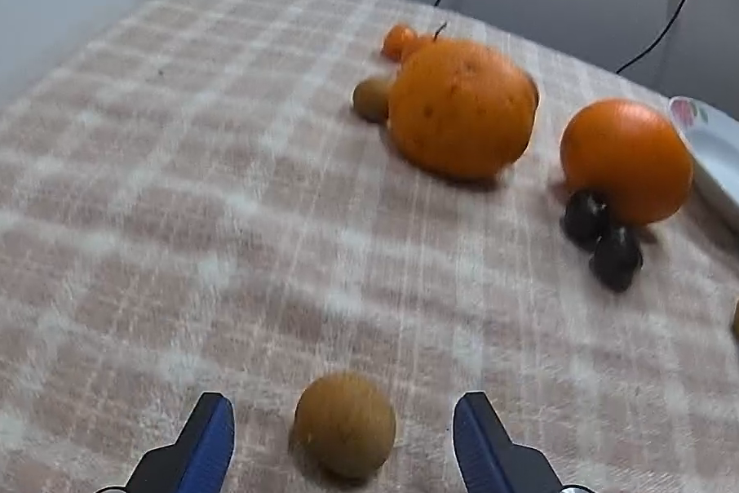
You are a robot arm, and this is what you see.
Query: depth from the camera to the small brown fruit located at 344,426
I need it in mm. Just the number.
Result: 131
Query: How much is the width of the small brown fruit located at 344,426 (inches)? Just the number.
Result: 1.2
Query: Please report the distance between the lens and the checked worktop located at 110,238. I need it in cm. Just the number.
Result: 19.2
